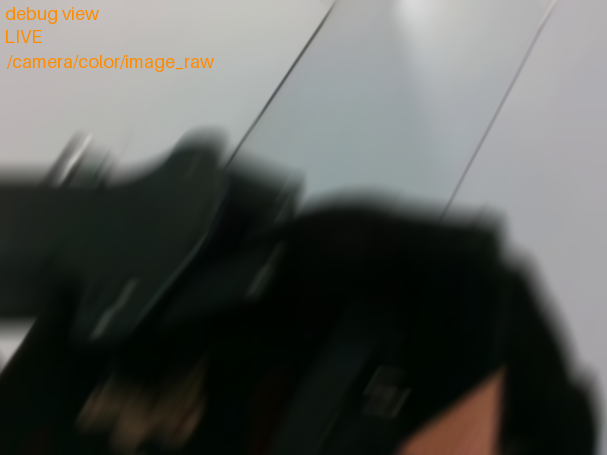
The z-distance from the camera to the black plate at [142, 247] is 0.137 metres.
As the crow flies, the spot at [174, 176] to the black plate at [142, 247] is 0.025 metres.
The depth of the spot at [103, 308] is 0.127 metres.
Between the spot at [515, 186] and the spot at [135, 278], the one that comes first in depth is the spot at [135, 278].
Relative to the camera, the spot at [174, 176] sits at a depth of 0.154 metres.
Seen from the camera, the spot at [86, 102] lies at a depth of 0.730 metres.
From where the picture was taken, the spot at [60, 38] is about 0.693 metres away.
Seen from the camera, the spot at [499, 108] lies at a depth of 0.755 metres.
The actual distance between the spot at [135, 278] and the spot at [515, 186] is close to 0.619 metres.
